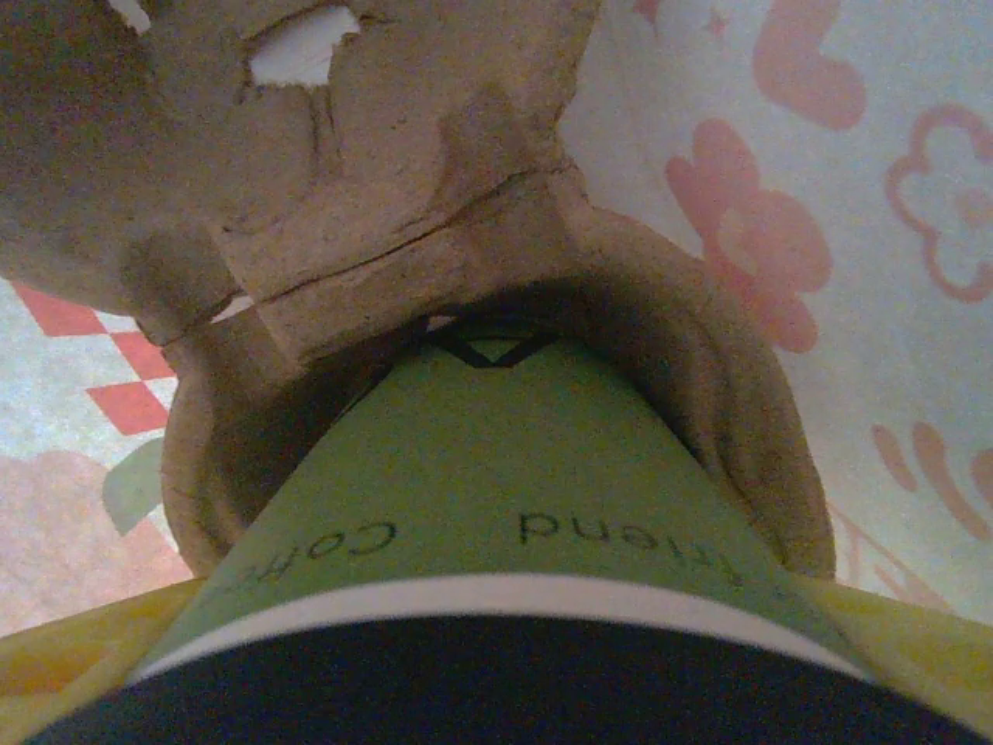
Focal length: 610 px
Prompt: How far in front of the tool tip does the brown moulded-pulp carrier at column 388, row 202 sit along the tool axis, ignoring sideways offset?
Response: Close to 0.5 in.

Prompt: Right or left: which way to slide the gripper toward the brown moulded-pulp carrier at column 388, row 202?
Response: I'd say left.

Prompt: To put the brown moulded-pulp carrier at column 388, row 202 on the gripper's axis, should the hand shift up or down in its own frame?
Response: Shift up.

